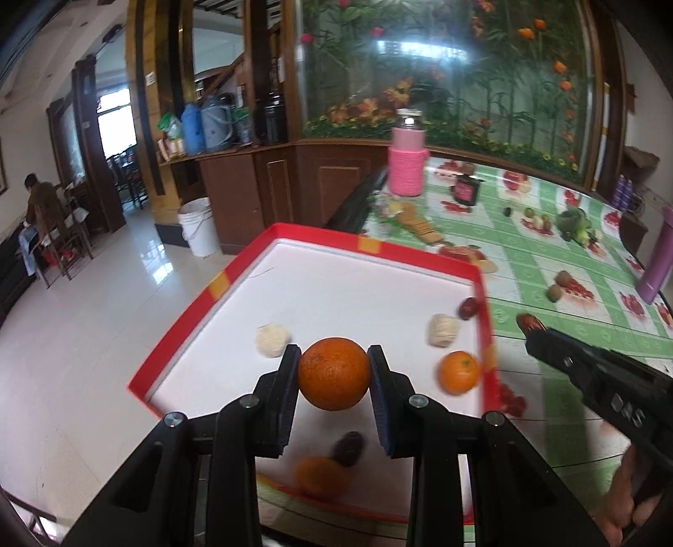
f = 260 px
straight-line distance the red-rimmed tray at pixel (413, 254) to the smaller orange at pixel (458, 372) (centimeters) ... 15.7
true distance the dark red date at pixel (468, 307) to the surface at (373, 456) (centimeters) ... 16.6
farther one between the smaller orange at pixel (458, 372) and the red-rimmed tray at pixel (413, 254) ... red-rimmed tray
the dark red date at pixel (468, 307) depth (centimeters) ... 23.3
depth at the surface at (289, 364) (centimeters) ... 10.1
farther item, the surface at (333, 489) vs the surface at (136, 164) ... surface at (136, 164)
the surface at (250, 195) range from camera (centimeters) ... 139.2
